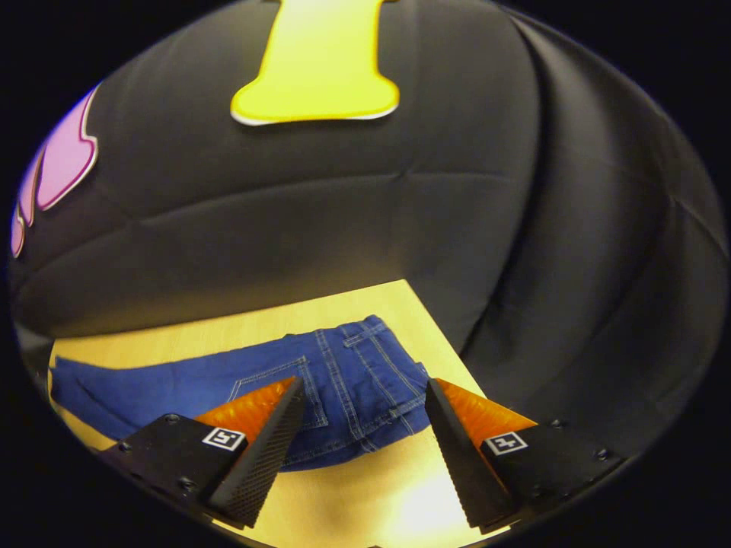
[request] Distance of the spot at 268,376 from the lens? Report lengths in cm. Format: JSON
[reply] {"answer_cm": 24.1}
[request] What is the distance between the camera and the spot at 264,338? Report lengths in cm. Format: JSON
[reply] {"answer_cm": 31.8}
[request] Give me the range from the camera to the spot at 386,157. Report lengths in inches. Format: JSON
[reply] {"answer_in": 9.5}
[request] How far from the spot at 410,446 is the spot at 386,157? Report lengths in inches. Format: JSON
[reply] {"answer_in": 14.0}
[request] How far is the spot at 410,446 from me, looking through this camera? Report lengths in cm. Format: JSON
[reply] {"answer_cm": 19.1}
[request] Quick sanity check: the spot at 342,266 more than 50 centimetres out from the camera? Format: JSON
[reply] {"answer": false}
